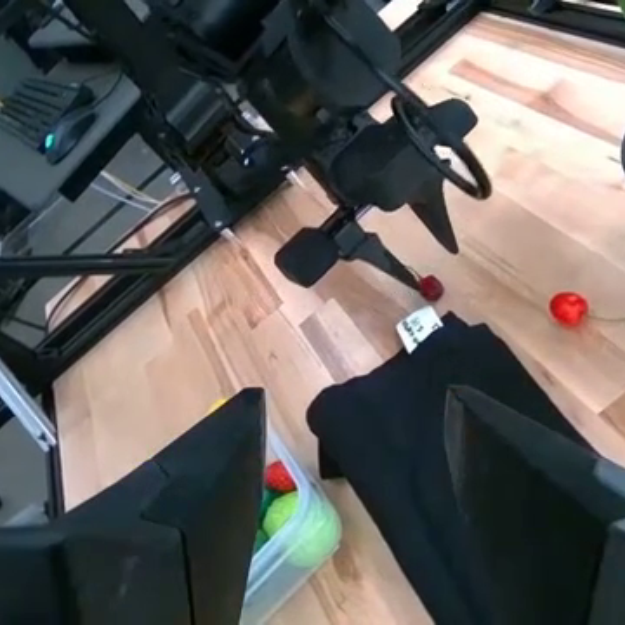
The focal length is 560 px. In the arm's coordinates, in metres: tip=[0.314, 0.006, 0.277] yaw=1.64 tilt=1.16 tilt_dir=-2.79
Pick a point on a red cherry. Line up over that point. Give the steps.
Red cherry: at (431, 289)
Spot straight below the gripper: below the picture
Gap right in the picture ≈ -0.058 m
Gap up in the picture ≈ 0.278 m
Picture right, in the arm's axes = (cos(yaw), sin(yaw)) = (cos(1.64), sin(1.64)) = (-0.069, 0.998)
Picture up, in the arm's axes = (-sin(yaw), cos(yaw)) = (-0.998, -0.069)
Move = gap right × picture right + gap up × picture up = -0.058 × (-0.069, 0.998) + 0.278 × (-0.998, -0.069) = (-0.273, -0.077) m
Goal = tip + move = (0.314, 0.006) + (-0.273, -0.077) = (0.041, -0.071) m
Length of the move = √((-0.273)² + (-0.077)²) = 0.284 m
Lined up before moving (within 0.02 m)? 0.284 ≥ 0.02, so no
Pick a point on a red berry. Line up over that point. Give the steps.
Red berry: at (566, 304)
Spot straight below the gripper: below the picture
Gap right in the picture ≈ 0.037 m
Gap up in the picture ≈ 0.212 m
Picture right, in the arm's axes = (cos(yaw), sin(yaw)) = (cos(1.64), sin(1.64)) = (-0.069, 0.998)
Picture up, in the arm's axes = (-sin(yaw), cos(yaw)) = (-0.998, -0.069)
Move = gap right × picture right + gap up × picture up = 0.037 × (-0.069, 0.998) + 0.212 × (-0.998, -0.069) = (-0.214, 0.022) m
Goal = tip + move = (0.314, 0.006) + (-0.214, 0.022) = (0.100, 0.028) m
Length of the move = √((-0.214)² + 0.022²) = 0.215 m
Lined up before moving (within 0.02 m)? 0.215 ≥ 0.02, so no
